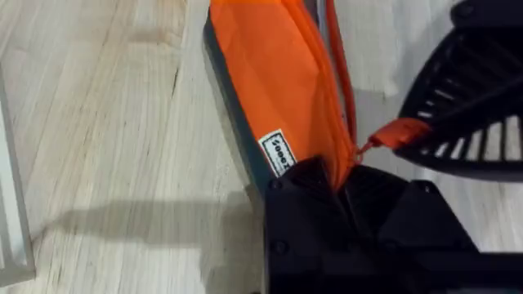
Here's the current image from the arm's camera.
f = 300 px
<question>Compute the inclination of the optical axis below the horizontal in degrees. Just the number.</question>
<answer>69</answer>
